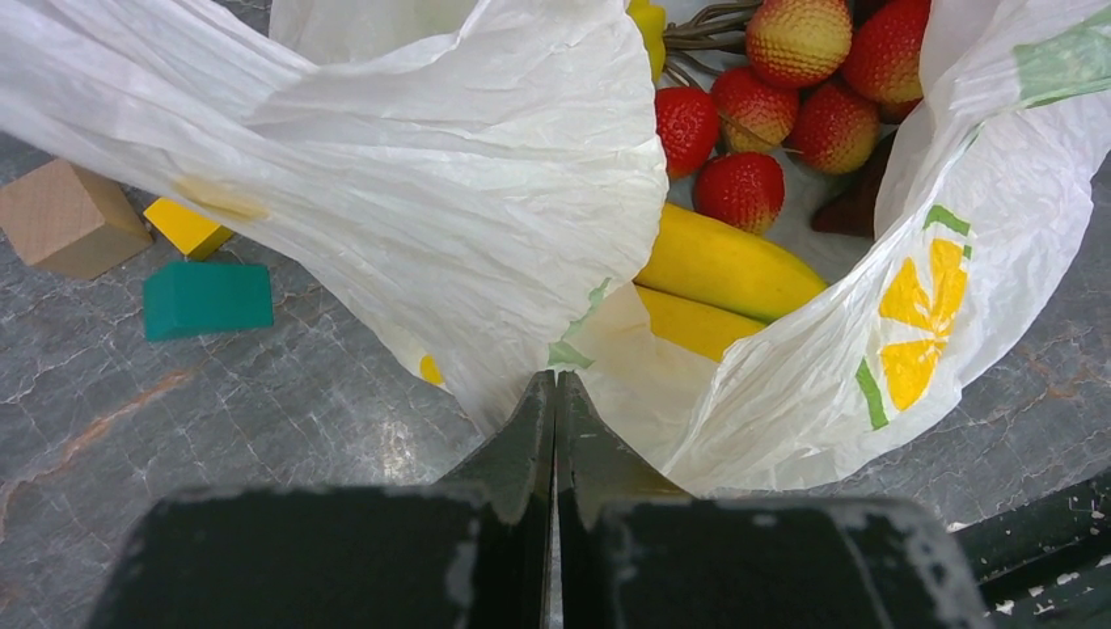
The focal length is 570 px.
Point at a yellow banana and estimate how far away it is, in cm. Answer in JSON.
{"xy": [719, 267], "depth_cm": 20.9}
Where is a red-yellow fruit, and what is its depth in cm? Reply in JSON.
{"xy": [799, 29], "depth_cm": 19.9}
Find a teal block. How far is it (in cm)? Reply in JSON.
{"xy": [206, 298], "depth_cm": 21.5}
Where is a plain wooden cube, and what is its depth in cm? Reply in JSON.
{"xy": [75, 229], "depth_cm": 20.2}
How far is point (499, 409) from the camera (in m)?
0.15
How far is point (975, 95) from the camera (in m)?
0.15
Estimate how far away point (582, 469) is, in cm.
8.5
